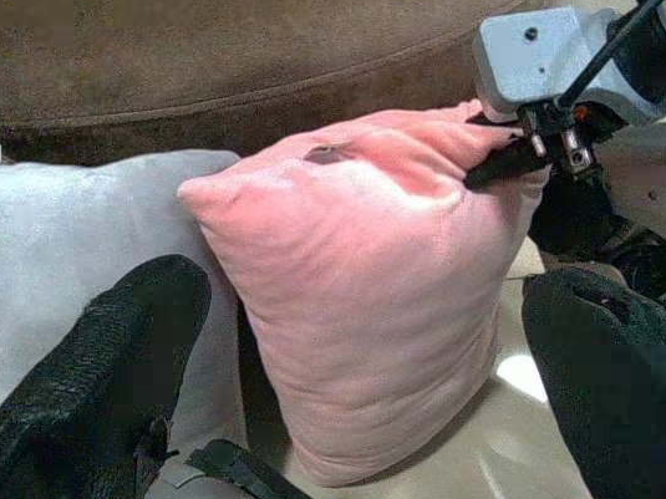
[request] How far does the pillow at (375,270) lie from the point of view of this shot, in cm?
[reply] 32.3 cm
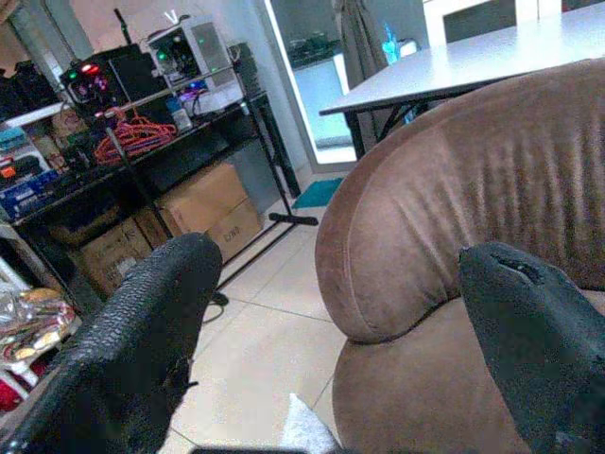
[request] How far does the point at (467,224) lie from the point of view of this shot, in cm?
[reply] 74.5 cm
